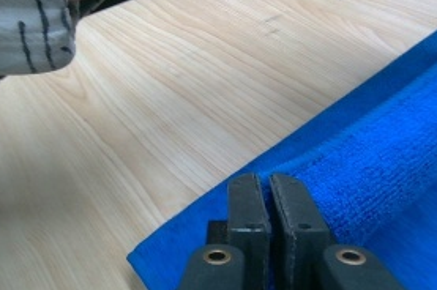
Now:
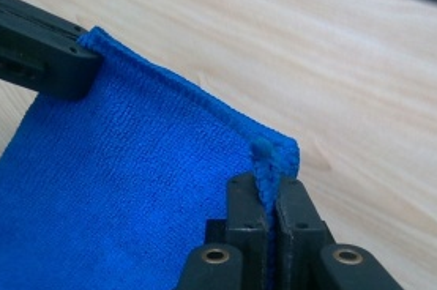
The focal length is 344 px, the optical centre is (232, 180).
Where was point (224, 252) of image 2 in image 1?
on the gripper
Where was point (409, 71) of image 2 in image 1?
out of view
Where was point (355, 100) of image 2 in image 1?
out of view
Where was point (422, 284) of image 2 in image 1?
out of view
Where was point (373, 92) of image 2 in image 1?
out of view
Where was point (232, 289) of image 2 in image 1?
on the gripper
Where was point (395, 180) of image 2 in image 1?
out of view
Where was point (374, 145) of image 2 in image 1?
out of view
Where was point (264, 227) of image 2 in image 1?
on the gripper
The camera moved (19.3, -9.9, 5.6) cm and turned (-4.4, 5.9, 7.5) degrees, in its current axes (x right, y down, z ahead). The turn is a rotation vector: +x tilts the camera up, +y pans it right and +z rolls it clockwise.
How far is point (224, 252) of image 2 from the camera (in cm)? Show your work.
Same point in image 1: it moves with the camera, so can't triangulate
Depth by eye ≈ 7.2 cm
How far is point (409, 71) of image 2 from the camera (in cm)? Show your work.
Same point in image 1: out of view, so can't triangulate
Depth by eye ≈ 22.6 cm
